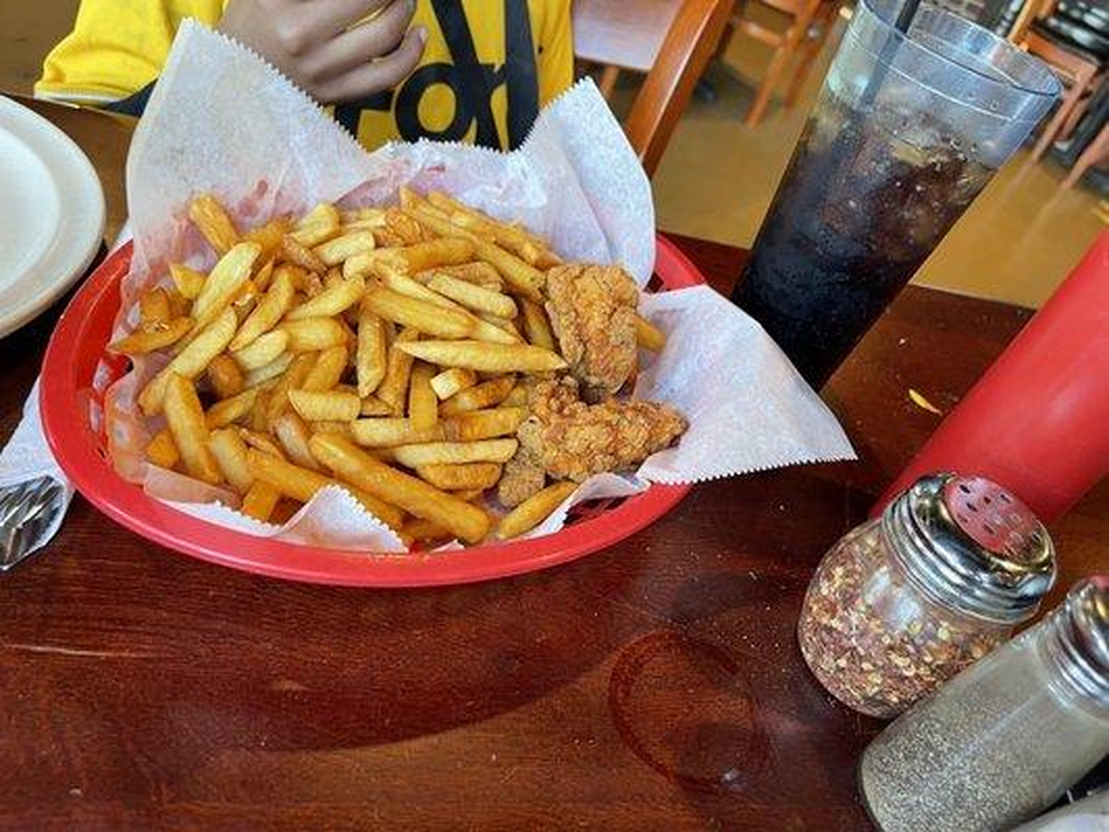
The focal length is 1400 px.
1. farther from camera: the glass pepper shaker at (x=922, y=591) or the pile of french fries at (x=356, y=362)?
the pile of french fries
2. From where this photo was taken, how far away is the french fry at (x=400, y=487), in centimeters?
49 centimeters
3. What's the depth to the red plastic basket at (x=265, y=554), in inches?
18 inches
